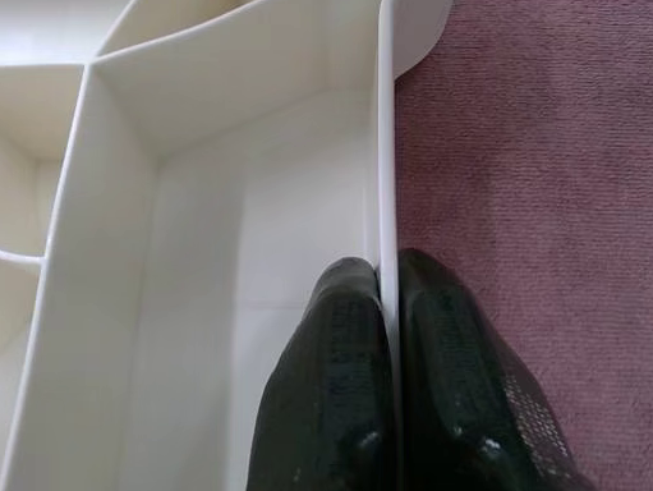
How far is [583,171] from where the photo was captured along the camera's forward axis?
5.56 inches

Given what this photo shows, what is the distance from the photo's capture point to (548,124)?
147 millimetres

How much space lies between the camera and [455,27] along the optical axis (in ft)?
0.529

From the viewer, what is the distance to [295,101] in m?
0.151

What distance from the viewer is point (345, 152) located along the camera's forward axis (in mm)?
150

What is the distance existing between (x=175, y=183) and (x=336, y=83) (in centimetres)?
5.5

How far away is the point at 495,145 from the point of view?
14.6cm

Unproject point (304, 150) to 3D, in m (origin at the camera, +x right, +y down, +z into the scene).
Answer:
(-0.006, -0.027, 0.148)

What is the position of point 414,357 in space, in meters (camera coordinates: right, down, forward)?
(0.011, 0.014, 0.068)

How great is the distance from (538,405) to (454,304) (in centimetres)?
1.6

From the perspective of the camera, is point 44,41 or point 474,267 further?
point 44,41

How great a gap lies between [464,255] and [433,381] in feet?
0.258

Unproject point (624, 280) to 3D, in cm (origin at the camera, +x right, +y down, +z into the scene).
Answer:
(7.5, 0.9, 13.0)

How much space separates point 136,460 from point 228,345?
32mm

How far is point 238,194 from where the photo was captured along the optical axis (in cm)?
14.4

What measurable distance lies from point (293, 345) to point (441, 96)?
4.23 inches

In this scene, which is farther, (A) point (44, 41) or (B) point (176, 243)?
(A) point (44, 41)

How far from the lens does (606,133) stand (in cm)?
14.5

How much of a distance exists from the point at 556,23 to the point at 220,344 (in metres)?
0.140

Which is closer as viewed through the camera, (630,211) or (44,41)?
(630,211)

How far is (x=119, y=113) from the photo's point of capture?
5.45 inches
